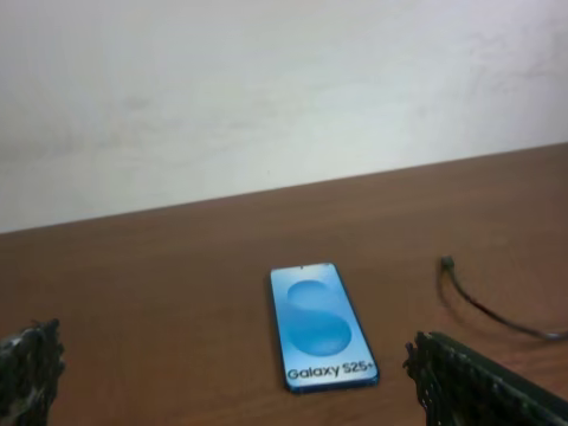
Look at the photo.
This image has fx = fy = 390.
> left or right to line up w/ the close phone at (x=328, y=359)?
right
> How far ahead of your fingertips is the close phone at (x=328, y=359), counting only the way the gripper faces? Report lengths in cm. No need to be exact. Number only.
16
